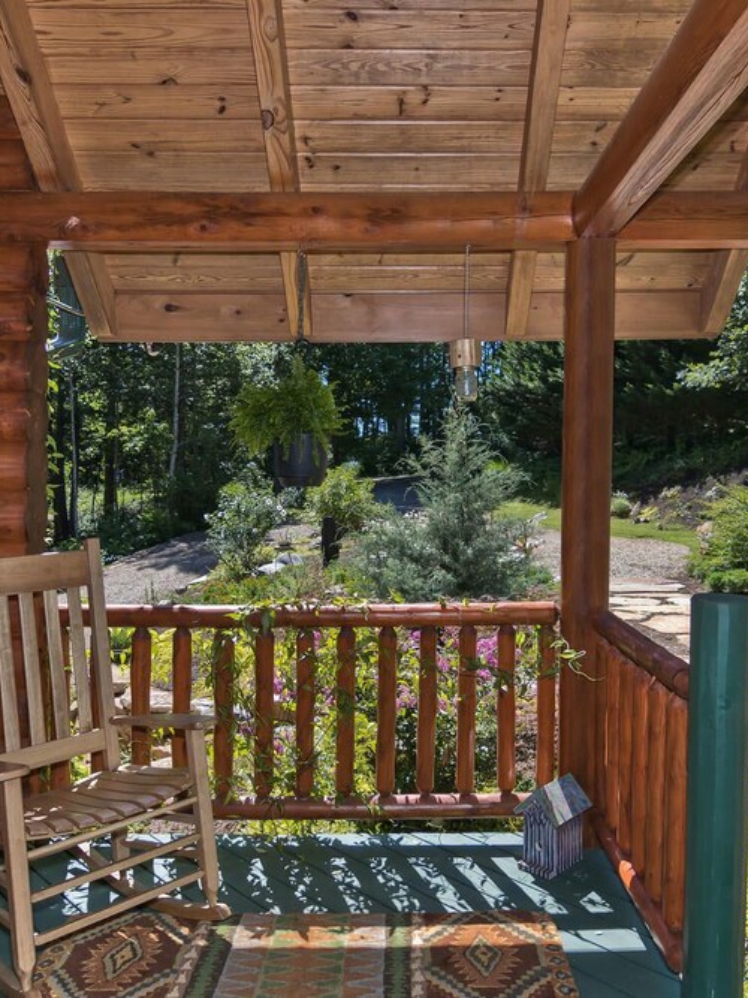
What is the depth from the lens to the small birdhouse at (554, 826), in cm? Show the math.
Edge pixels: (554, 778), (554, 879)
Physical span across the line of sight ~ 31.8 cm
Span in the image = 879 - 778 = 101 px
Focal length ~ 900 px
Depth = focal length * physical span / span in the image = 900 * 31.8 / 101 = 283.4 cm
